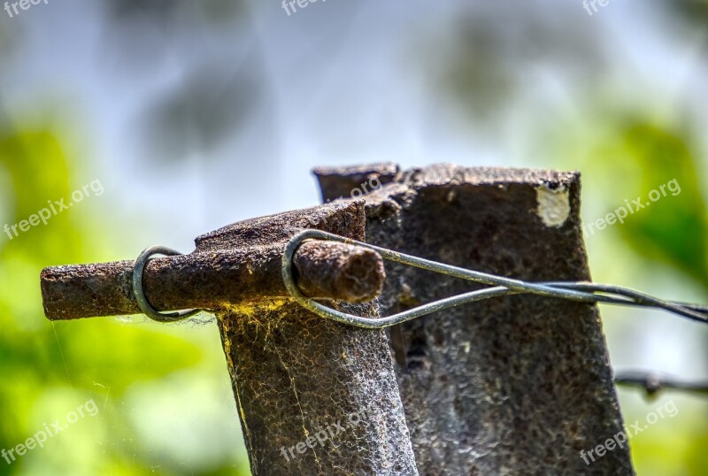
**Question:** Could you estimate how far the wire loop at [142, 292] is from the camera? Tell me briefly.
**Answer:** 31.7 centimetres, roughly.

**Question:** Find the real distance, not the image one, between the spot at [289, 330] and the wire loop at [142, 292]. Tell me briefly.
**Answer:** approx 4.1 centimetres

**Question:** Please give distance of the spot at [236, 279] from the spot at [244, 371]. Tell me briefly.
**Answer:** ~3.7 centimetres

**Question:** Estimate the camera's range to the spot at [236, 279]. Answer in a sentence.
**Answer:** The camera is 30.4 centimetres from the spot at [236, 279].

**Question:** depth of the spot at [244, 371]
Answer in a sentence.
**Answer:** The camera is 33.0 centimetres from the spot at [244, 371].

